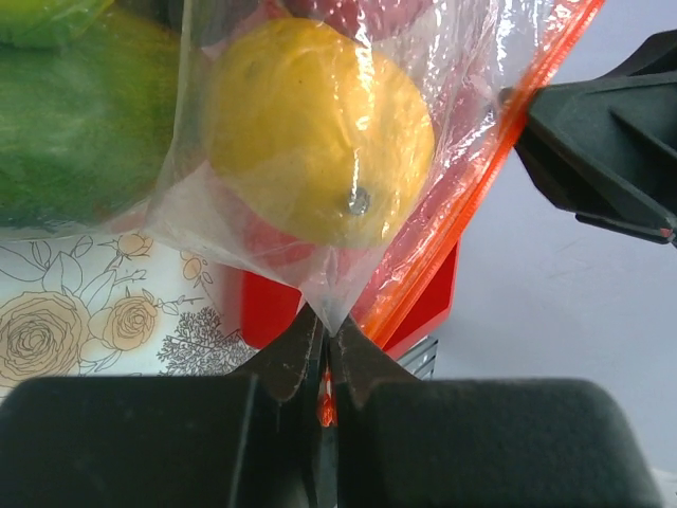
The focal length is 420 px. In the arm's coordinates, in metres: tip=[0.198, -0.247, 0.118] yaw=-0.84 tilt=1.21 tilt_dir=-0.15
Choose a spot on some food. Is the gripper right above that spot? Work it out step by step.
Food: at (318, 129)
Where the gripper would land: (134, 273)
Offset right in the picture ~ -0.042 m (measured parallel to the ground, though from here the point appears right of the landing spot)
Offset up in the picture ~ 0.058 m
Picture right, in the arm's axes = (cos(yaw), sin(yaw)) = (cos(-0.84), sin(-0.84)) = (0.667, -0.745)
Picture up, in the arm's axes = (-sin(yaw), cos(yaw)) = (0.745, 0.667)
Move = offset right * picture right + offset up * picture up = -0.042 * (0.667, -0.745) + 0.058 * (0.745, 0.667) = (0.015, 0.070) m
New position = tip + move = (0.198, -0.247) + (0.015, 0.070) = (0.213, -0.177) m
Distance to move = sqrt(0.015**2 + 0.070**2) = 0.072 m
Lined up (within 0.02 m)? 0.072 >= 0.02, so no
